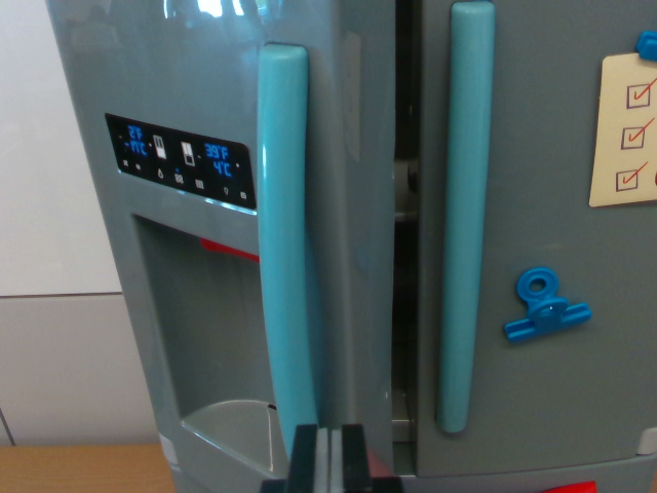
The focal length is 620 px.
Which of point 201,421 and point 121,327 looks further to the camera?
point 121,327

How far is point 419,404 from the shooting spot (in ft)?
1.243

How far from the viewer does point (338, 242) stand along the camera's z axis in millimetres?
249

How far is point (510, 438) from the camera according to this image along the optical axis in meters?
0.390

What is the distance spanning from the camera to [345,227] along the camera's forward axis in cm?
24.7

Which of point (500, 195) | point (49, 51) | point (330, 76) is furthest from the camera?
point (49, 51)

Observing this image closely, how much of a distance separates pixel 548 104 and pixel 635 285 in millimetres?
115

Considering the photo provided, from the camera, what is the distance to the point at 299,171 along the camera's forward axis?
23.2cm

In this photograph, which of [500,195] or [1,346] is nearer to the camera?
[500,195]

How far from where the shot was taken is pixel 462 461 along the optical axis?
399mm

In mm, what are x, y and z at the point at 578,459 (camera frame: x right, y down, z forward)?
(155, 130, 399)

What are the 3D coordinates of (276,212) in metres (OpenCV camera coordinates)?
(-0.021, -0.015, 0.234)

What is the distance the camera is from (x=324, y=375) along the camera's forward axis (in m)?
0.284

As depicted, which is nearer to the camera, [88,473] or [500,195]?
[500,195]

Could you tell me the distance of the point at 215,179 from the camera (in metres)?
0.274

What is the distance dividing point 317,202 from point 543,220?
13.4 cm

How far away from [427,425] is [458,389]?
44mm

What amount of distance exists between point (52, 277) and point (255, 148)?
0.441 m

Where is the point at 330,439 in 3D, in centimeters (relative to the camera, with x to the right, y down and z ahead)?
(-0.1, 4.3, 14.4)

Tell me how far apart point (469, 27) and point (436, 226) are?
9.9 cm

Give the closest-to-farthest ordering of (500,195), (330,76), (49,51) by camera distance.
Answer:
(330,76) < (500,195) < (49,51)

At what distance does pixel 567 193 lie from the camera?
30.9cm
